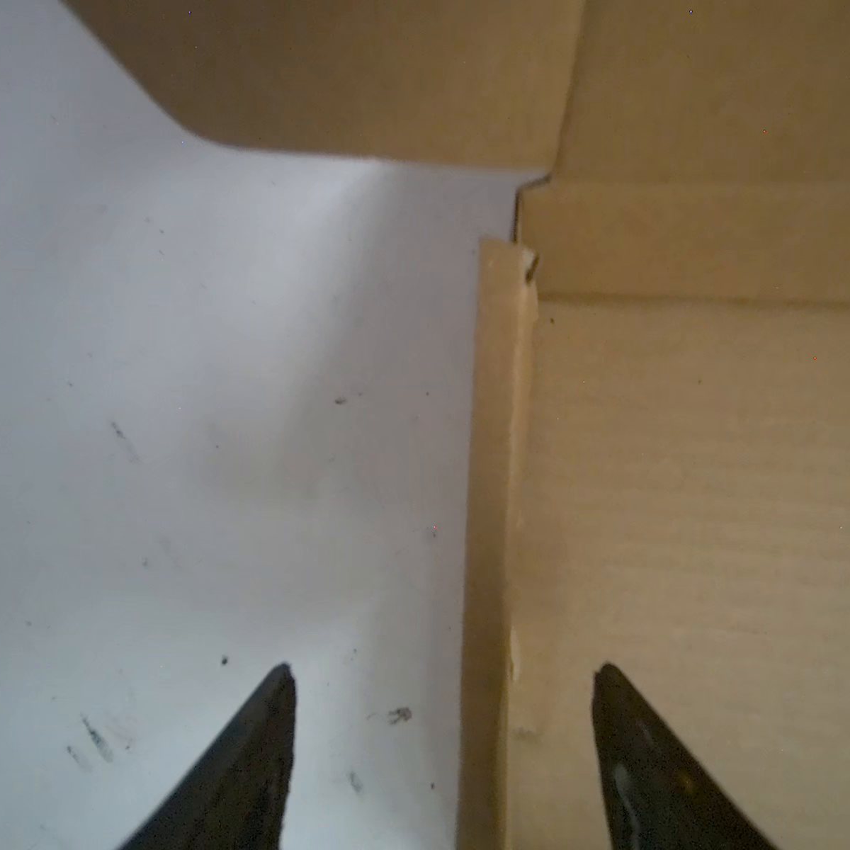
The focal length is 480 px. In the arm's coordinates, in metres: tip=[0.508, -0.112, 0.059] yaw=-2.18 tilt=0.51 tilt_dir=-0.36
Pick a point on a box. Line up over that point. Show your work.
Box: pixel (799, 414)
Where the gripper would land: (459, 611)
Offset right in the image ~ 0.087 m
Offset up in the image ~ 0.051 m
Image right, in the arm's axes = (cos(yaw), sin(yaw)) = (cos(-2.18), sin(-2.18)) = (-0.572, -0.820)
Image up, in the arm's axes = (-sin(yaw), cos(yaw)) = (0.820, -0.572)
Move = offset right * image right + offset up * image up = 0.087 * (-0.572, -0.820) + 0.051 * (0.820, -0.572) = (-0.008, -0.101) m
New position = tip + move = (0.508, -0.112) + (-0.008, -0.101) = (0.500, -0.213) m
Length of the move = sqrt((-0.008)**2 + (-0.101)**2) = 0.101 m
Lined up before moving (within 0.02 m)? 0.101 >= 0.02, so no
